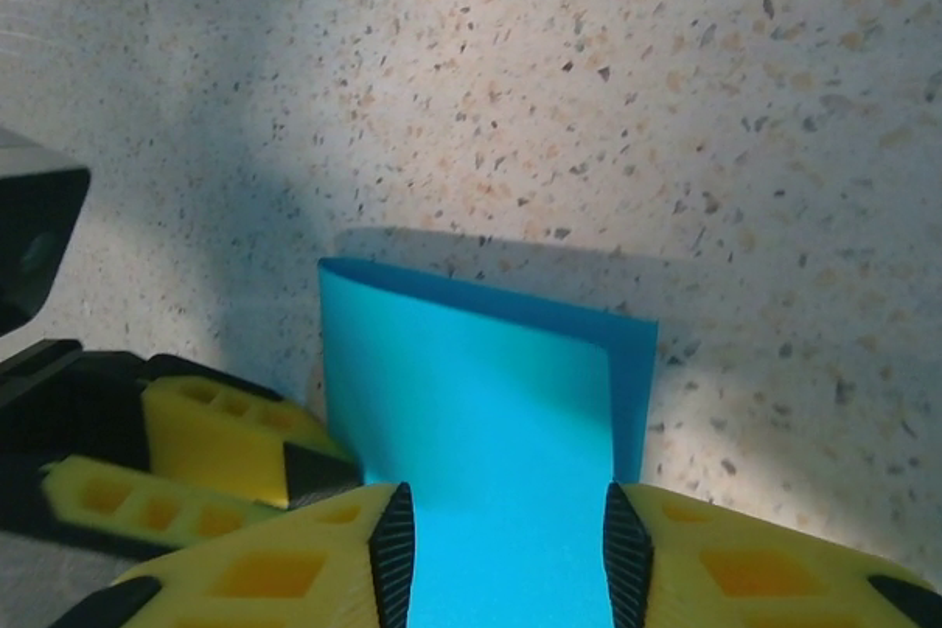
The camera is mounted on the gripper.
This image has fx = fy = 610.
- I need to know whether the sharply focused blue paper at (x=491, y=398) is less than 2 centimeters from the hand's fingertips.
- nope
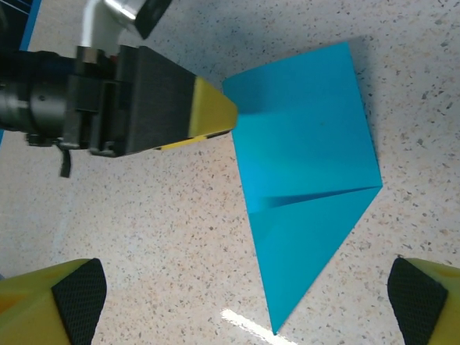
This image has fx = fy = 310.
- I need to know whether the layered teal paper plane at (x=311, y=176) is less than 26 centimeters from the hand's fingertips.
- yep
